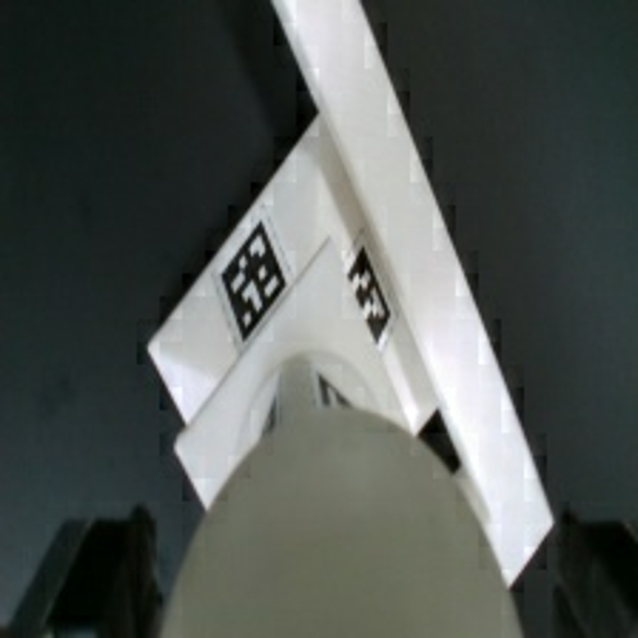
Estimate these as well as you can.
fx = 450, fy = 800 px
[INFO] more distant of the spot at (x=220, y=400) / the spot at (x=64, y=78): The spot at (x=64, y=78)
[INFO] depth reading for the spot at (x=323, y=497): 6.4 cm
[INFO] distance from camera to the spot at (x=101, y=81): 17.3 cm
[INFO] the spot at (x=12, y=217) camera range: 17.5 cm
